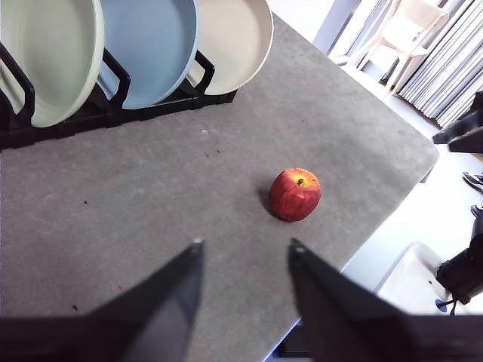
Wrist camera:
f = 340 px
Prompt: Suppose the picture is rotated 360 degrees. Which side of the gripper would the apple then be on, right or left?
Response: right

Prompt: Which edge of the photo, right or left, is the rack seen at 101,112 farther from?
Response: right

